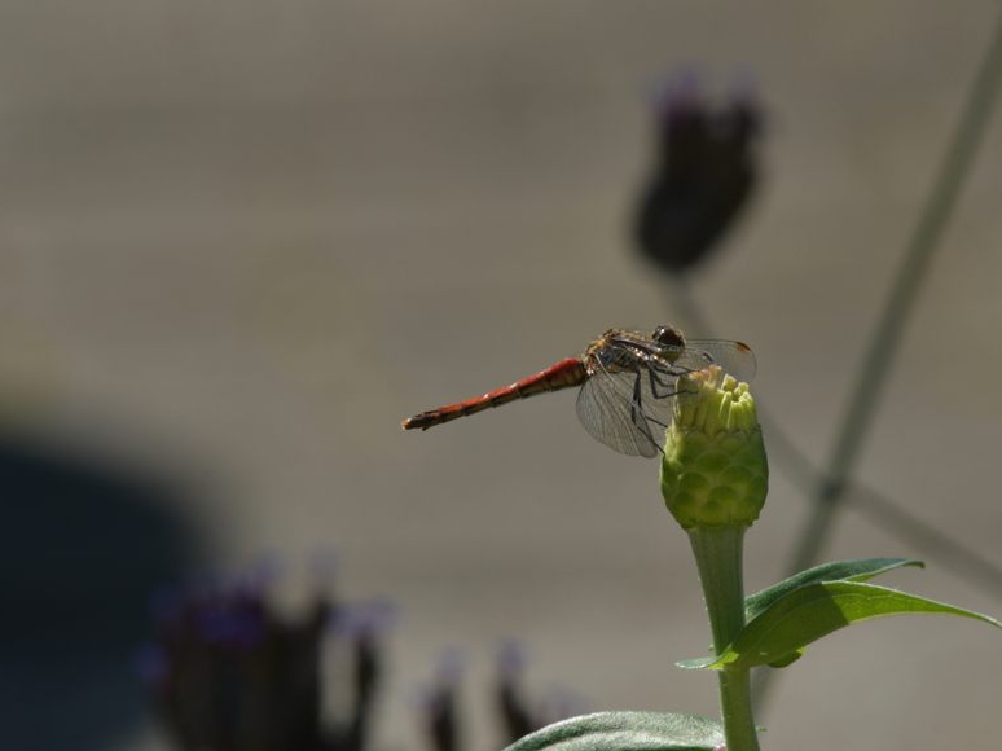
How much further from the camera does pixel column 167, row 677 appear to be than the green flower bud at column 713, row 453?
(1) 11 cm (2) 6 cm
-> (1) 11 cm
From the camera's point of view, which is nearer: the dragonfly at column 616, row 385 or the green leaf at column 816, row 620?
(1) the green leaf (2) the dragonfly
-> (1) the green leaf
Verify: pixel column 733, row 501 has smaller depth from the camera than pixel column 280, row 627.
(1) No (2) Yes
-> (2) Yes
